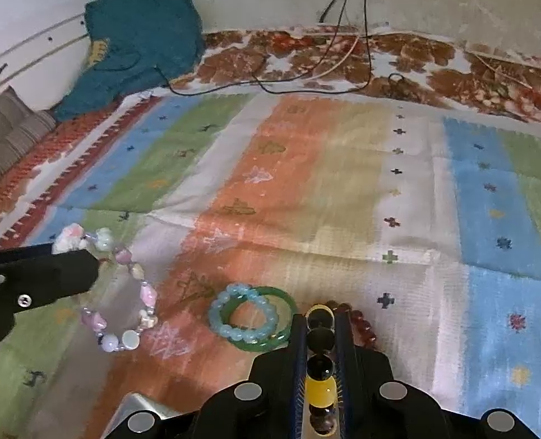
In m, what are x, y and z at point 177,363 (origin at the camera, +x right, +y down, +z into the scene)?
(-0.088, 0.129, 0.288)

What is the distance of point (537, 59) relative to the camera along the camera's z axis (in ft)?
2.223

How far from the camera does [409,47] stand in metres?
0.778

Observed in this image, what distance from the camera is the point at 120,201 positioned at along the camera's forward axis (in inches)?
18.80

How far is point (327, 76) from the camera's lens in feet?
2.416

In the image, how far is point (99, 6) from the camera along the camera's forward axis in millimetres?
929

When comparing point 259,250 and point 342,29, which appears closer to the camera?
point 259,250

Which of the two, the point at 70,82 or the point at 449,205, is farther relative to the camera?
the point at 70,82

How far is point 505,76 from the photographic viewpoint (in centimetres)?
66.3

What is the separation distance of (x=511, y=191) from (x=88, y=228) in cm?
60.9

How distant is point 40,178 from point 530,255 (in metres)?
0.830

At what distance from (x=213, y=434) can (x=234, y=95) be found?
2.372 ft

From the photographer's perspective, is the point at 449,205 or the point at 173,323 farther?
the point at 449,205

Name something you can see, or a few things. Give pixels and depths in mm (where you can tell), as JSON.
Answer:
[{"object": "green bangle", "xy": [292, 307]}, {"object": "striped cloth", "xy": [495, 225], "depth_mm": 366}, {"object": "yellow-and-black bead bracelet", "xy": [323, 382]}, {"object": "light blue bead bracelet", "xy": [243, 312]}]

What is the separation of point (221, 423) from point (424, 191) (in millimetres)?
426

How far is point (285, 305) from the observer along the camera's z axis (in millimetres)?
325

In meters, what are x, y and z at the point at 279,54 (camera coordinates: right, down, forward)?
(0.011, -0.447, 0.857)

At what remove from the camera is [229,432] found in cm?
6.3
